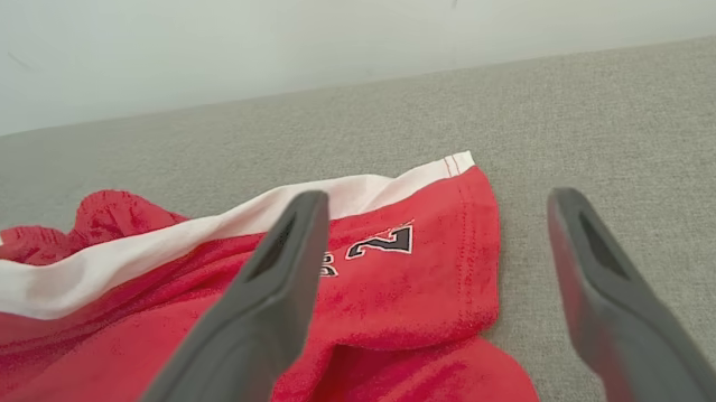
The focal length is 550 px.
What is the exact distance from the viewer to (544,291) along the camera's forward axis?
24.8 cm

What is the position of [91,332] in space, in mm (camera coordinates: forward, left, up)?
(271, 116, -57)

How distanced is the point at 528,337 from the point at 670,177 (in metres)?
0.121

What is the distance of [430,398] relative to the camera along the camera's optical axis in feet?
0.689

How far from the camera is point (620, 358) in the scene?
0.073 meters

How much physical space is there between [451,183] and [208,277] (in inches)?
5.00

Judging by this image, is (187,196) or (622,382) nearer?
(622,382)

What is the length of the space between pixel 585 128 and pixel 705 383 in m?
0.281

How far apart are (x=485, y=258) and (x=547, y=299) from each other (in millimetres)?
34

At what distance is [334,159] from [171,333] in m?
0.159

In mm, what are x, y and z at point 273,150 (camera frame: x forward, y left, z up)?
(407, 59, 37)

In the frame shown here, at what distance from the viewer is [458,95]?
398 millimetres

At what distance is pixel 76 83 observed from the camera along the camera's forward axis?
0.742 m

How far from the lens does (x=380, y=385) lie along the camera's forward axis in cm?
21.8

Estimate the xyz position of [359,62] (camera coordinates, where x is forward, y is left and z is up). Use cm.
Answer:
(61.3, -0.1, 15.6)

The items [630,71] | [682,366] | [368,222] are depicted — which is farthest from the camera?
[630,71]

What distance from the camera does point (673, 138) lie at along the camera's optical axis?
11.38 inches

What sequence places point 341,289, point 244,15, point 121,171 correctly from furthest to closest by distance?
point 244,15 → point 121,171 → point 341,289

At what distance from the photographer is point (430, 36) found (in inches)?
22.34

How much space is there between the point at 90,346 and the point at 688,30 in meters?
0.542

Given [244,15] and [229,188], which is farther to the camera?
[244,15]

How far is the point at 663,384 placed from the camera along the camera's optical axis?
6.7cm
